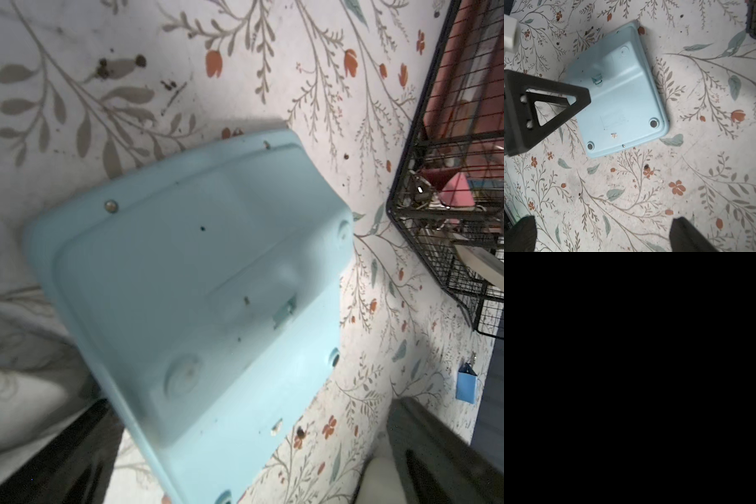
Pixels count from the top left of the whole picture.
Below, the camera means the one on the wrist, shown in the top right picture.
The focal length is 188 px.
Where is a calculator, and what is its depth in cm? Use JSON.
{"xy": [620, 94], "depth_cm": 23.2}
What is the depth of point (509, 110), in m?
0.151
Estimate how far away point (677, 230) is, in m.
0.089
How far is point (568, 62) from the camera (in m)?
0.308
